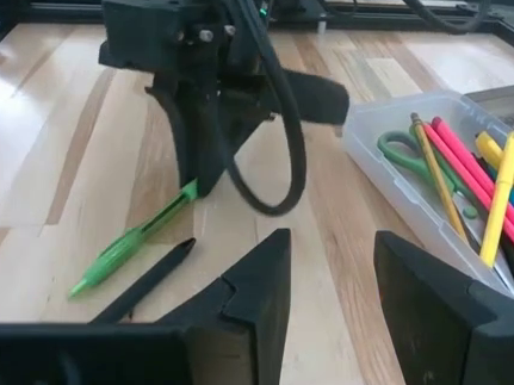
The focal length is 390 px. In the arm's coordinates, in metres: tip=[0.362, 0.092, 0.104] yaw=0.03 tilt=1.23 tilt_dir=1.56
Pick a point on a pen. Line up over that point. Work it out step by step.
Pen: pixel (118, 253)
Spot straight below the gripper: below the image
Offset right in the image: about -0.110 m
Offset up in the image: about 0.080 m
Image right, in the arm's axes = (cos(yaw), sin(yaw)) = (cos(0.03), sin(0.03)) = (1.000, 0.030)
Image up, in the arm's axes = (-sin(yaw), cos(yaw)) = (-0.030, 1.000)
Move = offset right * image right + offset up * image up = -0.110 * (1.000, 0.030) + 0.080 * (-0.030, 1.000) = (-0.112, 0.077) m
New position = tip + move = (0.362, 0.092) + (-0.112, 0.077) = (0.250, 0.169) m
Length of the move = sqrt((-0.112)^2 + 0.077^2) = 0.136 m
Lined up before moving (within 0.02 m)? 0.136 >= 0.02, so no
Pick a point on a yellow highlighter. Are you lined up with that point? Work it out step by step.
Yellow highlighter: pixel (489, 149)
Spot straight below the gripper: below the image
Offset right in the image: about 0.160 m
Offset up in the image: about 0.192 m
Image right, in the arm's axes = (cos(yaw), sin(yaw)) = (cos(0.03), sin(0.03)) = (1.000, 0.030)
Image up, in the arm's axes = (-sin(yaw), cos(yaw)) = (-0.030, 1.000)
Move = offset right * image right + offset up * image up = 0.160 * (1.000, 0.030) + 0.192 * (-0.030, 1.000) = (0.154, 0.197) m
New position = tip + move = (0.362, 0.092) + (0.154, 0.197) = (0.516, 0.289) m
Length of the move = sqrt(0.154^2 + 0.197^2) = 0.250 m
Lined up (within 0.02 m)? 0.250 >= 0.02, so no
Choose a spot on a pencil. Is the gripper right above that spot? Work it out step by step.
Pencil: pixel (428, 150)
Spot straight below the gripper: below the image
Offset right in the image: about 0.111 m
Offset up in the image: about 0.196 m
Image right, in the arm's axes = (cos(yaw), sin(yaw)) = (cos(0.03), sin(0.03)) = (1.000, 0.030)
Image up, in the arm's axes = (-sin(yaw), cos(yaw)) = (-0.030, 1.000)
Move = offset right * image right + offset up * image up = 0.111 * (1.000, 0.030) + 0.196 * (-0.030, 1.000) = (0.105, 0.199) m
New position = tip + move = (0.362, 0.092) + (0.105, 0.199) = (0.467, 0.291) m
Length of the move = sqrt(0.105^2 + 0.199^2) = 0.225 m
Lined up (within 0.02 m)? 0.225 >= 0.02, so no
